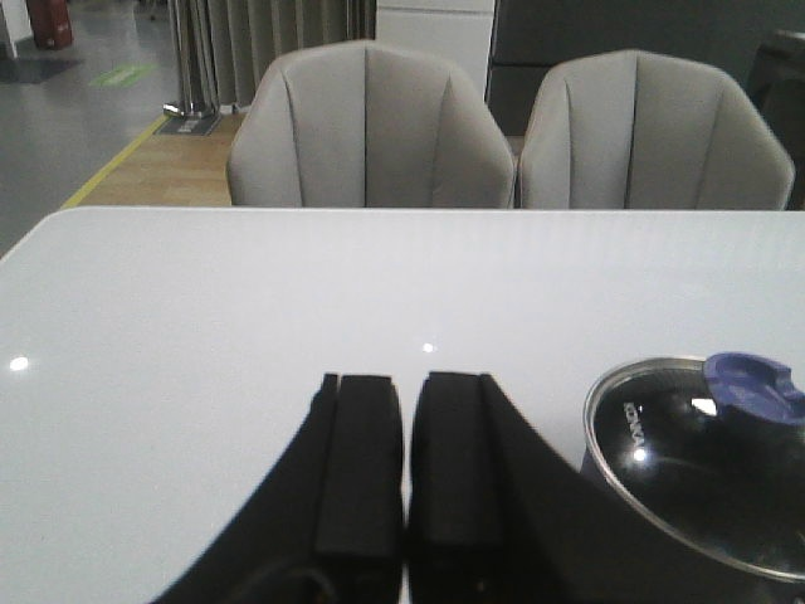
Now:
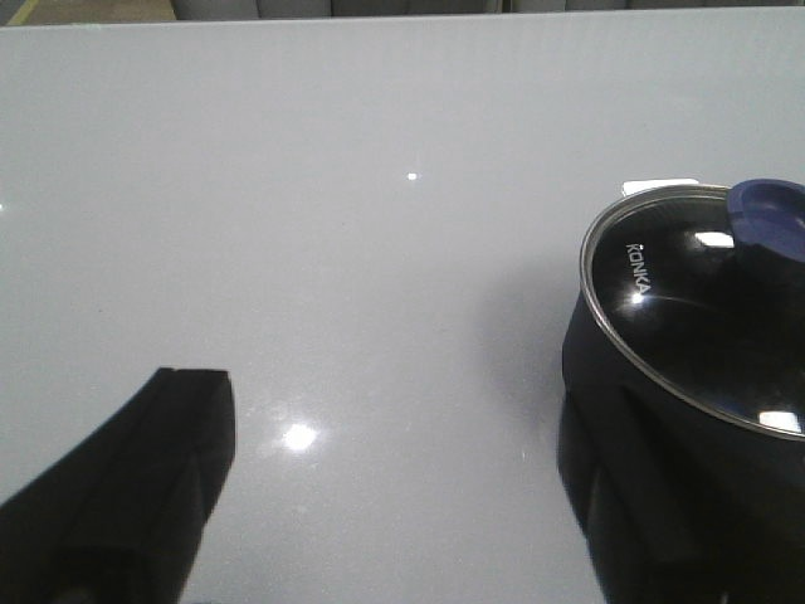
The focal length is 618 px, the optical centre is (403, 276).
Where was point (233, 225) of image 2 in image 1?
[273, 378]
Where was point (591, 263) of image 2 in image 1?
[593, 419]
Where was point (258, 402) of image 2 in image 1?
hidden
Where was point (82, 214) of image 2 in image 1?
[142, 363]
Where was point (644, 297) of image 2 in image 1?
[640, 449]
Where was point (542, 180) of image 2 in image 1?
[550, 350]
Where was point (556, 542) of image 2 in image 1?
out of view
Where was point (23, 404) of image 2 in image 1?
[73, 532]
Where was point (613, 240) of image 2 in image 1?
[612, 401]
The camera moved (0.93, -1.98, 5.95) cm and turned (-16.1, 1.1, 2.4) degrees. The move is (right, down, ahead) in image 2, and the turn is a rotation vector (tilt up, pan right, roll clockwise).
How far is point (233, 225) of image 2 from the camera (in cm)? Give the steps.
In image 1: (273, 378)
Lens distortion: small
Corrected for the turn = (273, 378) rotated by (16.1, -1.1, -2.4) degrees = (262, 209)
Parallax in x = 262 - 233 = 29 px
Pixels from centre = 262 - 403 = -141 px
Depth = (focal length * move right - pixels from centre * move ahead) / parallax = (618 * 0.93 - (-141) * 5.95) / 29 = (574.74 - (-838.95)) / 29 = 1413.69 / 29 = 48.7 cm
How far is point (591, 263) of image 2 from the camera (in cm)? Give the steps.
In image 1: (593, 419)
Lens distortion: small
Corrected for the turn = (593, 419) rotated by (16.1, -1.1, -2.4) degrees = (578, 235)
Parallax in y = 235 - 263 = -28 px
Pixels from centre = 235 - 276 = -41 px
Depth = (focal length * move down - pixels from centre * move ahead) / parallax = (618 * (-1.98) - (-41) * 5.95) / (-28) = (-1223.64 - (-243.95)) / (-28) = -979.69 / (-28) = 35.0 cm
